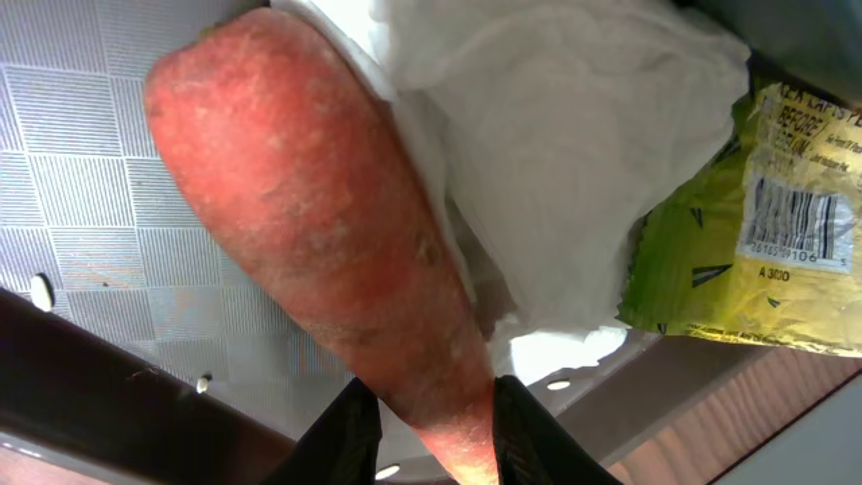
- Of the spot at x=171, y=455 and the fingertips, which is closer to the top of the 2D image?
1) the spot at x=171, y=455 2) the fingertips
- 2
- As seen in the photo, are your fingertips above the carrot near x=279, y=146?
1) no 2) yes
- 1
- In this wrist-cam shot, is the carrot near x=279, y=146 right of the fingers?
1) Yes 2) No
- 2
